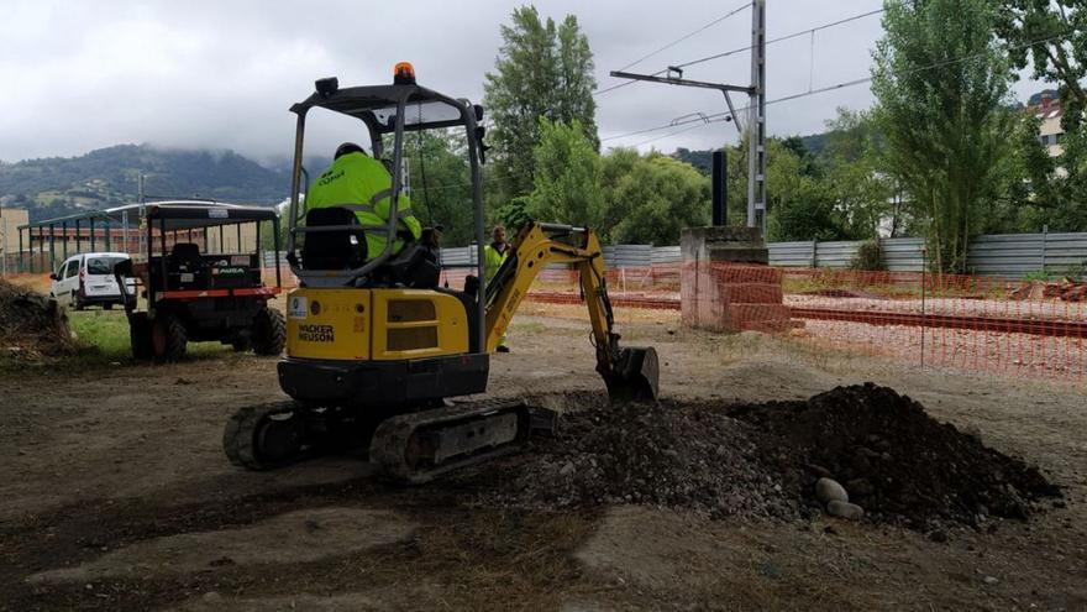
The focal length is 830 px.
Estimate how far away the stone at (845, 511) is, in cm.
528.9
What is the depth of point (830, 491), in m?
5.47
